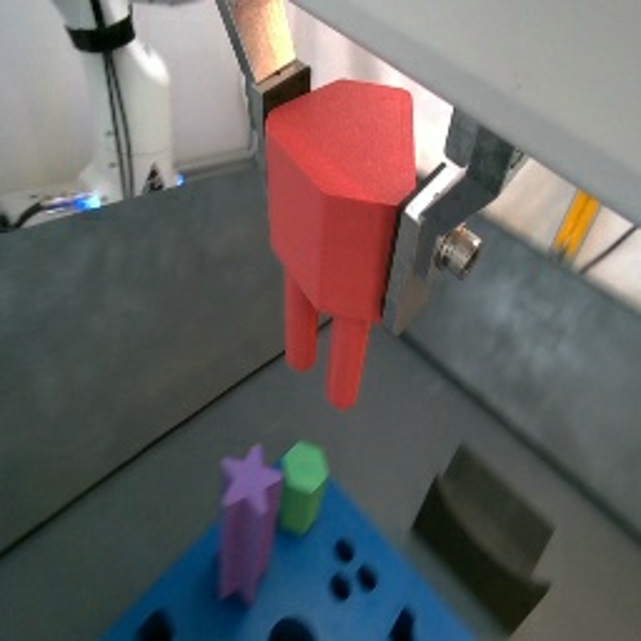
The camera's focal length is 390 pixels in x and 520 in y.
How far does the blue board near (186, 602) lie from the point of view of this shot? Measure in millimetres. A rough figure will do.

312 mm

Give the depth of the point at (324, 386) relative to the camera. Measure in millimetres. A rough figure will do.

562 mm

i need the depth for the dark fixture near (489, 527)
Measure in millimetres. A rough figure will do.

460 mm

